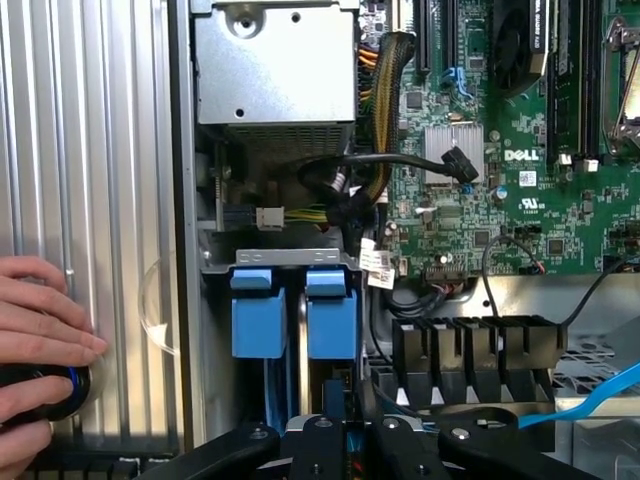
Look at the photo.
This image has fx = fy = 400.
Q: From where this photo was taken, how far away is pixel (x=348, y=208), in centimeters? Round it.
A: Approximately 23 centimeters.
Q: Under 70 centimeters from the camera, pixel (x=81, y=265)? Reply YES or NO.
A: YES.
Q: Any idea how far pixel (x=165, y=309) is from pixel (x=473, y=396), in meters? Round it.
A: That's roughly 0.24 meters.
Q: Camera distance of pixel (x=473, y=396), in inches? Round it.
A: The depth is 9 inches.
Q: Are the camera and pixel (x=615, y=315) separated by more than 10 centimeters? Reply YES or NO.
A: YES.
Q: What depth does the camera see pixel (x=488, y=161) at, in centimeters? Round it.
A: 30 centimeters from the camera.
